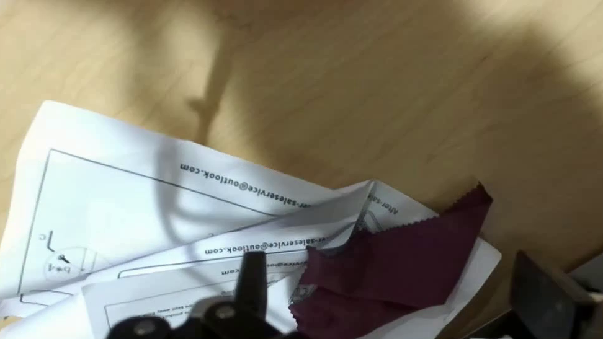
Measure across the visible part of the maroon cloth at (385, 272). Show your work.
Real size: about 13.1 cm
Opposite edges: (289, 308), (474, 241)
Size in the image = sqrt((474 - 289)^2 + (308 - 241)^2) = 197 px
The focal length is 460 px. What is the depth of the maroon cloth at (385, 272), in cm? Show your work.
Distance = focal length * real size / size in the image = 460 * 13.1 / 197 = 30.6 cm
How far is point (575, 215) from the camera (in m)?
0.30
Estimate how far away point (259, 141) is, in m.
0.28
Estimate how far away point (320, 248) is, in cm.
29.4
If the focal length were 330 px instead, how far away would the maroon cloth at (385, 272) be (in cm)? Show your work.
Distance = focal length * real size / size in the image = 330 * 13.1 / 197 = 21.9 cm
